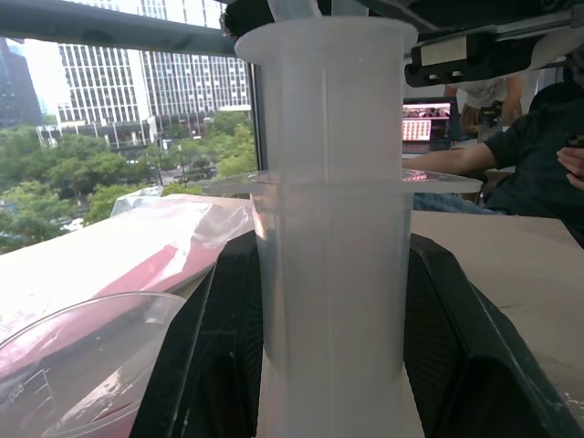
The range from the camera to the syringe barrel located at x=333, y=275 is 7.4 centimeters.
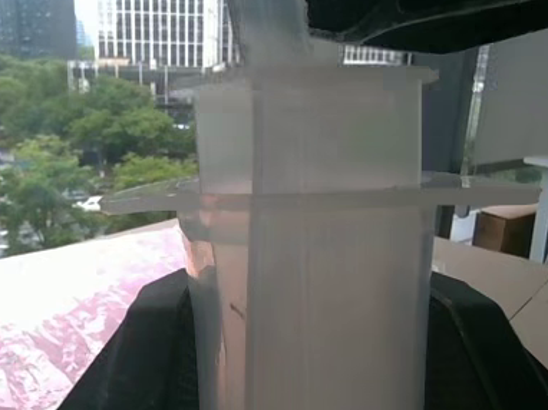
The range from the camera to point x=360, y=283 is 7.8 centimeters.
